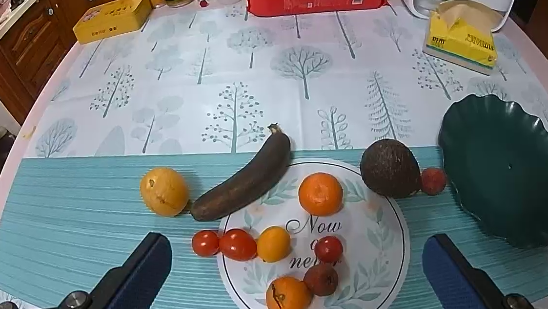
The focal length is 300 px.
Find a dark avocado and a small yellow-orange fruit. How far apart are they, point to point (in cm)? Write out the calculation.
Dark avocado: at (391, 167), depth ≈ 29.5 cm
Small yellow-orange fruit: at (274, 244), depth ≈ 27.3 cm
Offset in the image plane ≈ 13.7 cm
Depth offset = 29.5 - 27.3 = 2.2 cm
Distance = √(offset in the image plane² + depth offset²) = √(13.7² + 2.2²) = 13.9 cm
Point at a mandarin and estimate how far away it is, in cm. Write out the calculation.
Location: (321, 194)
Edges: (298, 194), (343, 194)
Span in pixels = 343 - 298 = 45 px
Actual span ≈ 4.6 cm
Distance = focal length · actual span / span in pixels = 300 · 4.6 / 45 = 30.7 cm
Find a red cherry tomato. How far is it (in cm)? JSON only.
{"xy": [328, 249], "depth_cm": 27.5}
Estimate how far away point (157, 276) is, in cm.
9.4
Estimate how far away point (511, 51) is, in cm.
50.7
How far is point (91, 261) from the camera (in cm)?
27.9
